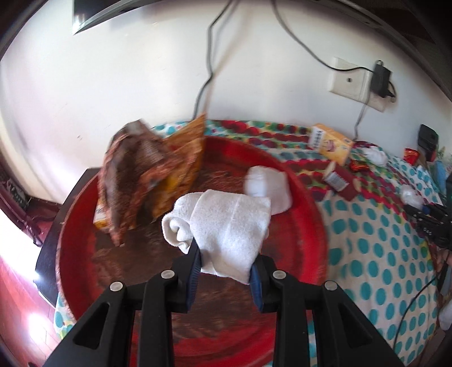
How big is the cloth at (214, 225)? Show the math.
True size ≈ 5.8 cm
Opposite edges: (201, 272), (224, 192)
Apparent size = √((224 − 201)² + (272 − 192)²) = 83 px
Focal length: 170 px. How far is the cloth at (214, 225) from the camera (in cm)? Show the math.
Depth = focal length × true size / apparent size = 170 × 5.8 / 83 = 11.9 cm
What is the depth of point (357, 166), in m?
0.264
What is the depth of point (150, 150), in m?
0.141
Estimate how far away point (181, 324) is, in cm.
12.9
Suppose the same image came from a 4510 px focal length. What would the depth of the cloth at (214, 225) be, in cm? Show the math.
Depth = focal length × true size / apparent size = 4510 × 5.8 / 83 = 315.2 cm
